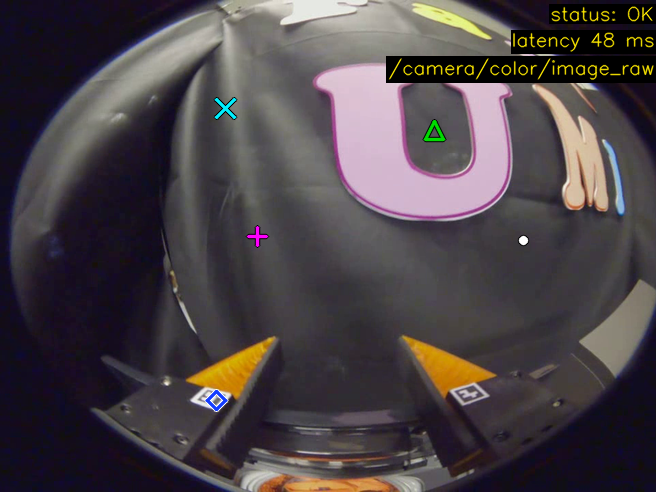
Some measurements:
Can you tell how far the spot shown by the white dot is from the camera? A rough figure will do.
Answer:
11 inches
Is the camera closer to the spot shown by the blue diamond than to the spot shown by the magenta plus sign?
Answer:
yes
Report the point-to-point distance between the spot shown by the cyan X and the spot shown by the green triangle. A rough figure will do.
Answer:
13 inches
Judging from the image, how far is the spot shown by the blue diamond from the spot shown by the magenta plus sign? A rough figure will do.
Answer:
11 inches
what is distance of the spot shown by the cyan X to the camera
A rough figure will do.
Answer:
11 inches
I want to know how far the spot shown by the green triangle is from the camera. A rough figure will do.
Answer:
10 inches
